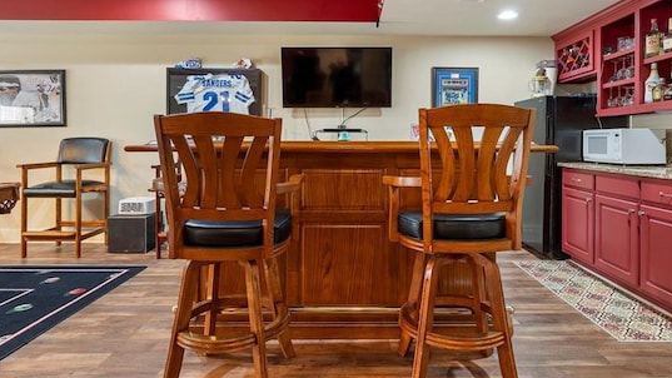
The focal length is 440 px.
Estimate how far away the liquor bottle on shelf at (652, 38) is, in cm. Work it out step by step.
Edges: (653, 18), (652, 57)
Actual size ≈ 28.5 cm
Apparent size = √((653 - 652)² + (57 - 18)²) = 39 px
Depth = focal length · actual size / apparent size = 440 · 28.5 / 39 = 321.5 cm
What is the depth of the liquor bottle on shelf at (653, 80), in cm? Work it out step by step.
Edges: (657, 63), (644, 101)
Actual size ≈ 29.1 cm
Apparent size = √((657 - 644)² + (101 - 63)²) = 40 px
Depth = focal length · actual size / apparent size = 440 · 29.1 / 40 = 320.1 cm
